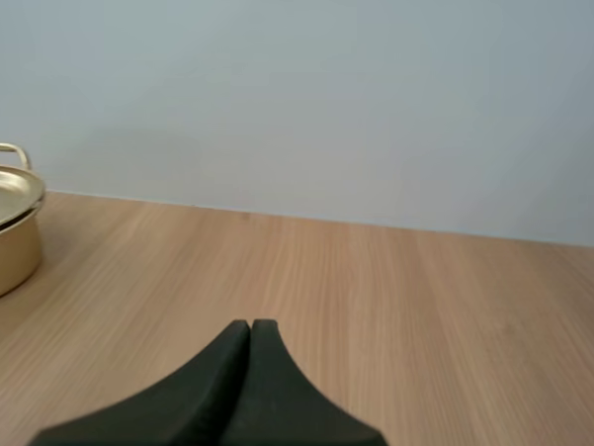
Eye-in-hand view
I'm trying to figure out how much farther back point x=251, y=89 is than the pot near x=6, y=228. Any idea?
10.8 cm
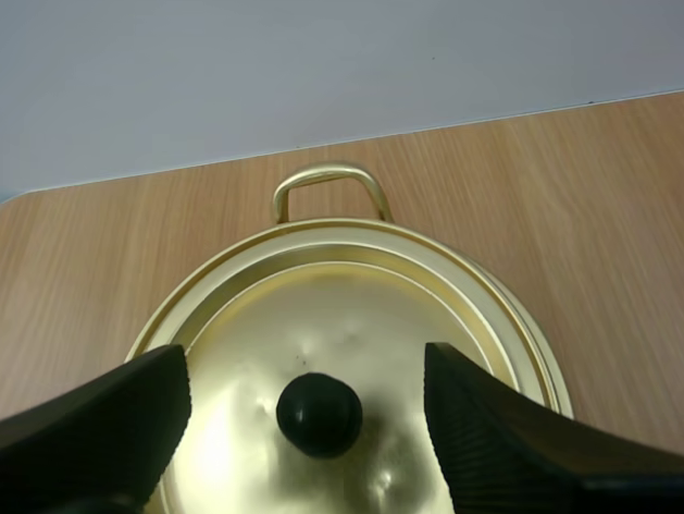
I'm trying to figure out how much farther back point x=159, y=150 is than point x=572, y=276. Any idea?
7.3 cm
